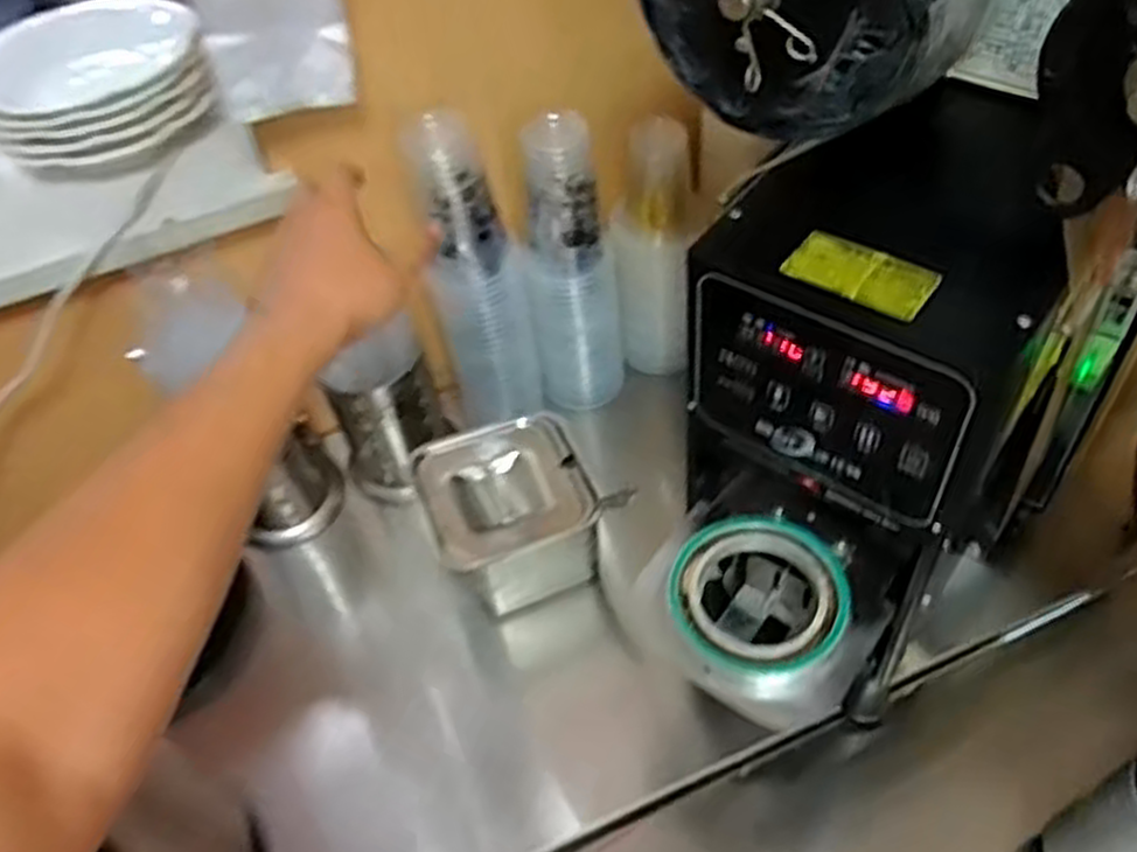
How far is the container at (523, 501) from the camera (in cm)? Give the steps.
Opposite edges: (443, 563), (633, 488)
True span ≈ 18.3 cm
Span in the image = √((633 - 443)² + (563 - 488)²) = 204 px
Focal length ≈ 920 px
Depth = focal length × true span / span in the image = 920 × 18.3 / 204 = 82.5 cm
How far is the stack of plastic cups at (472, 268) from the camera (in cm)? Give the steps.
Opposite edges: (429, 111), (513, 418)
True span ≈ 30.0 cm
Span in the image = √((513 - 429)² + (418 - 111)²) = 318 px
Depth = focal length × true span / span in the image = 920 × 30.0 / 318 = 86.8 cm
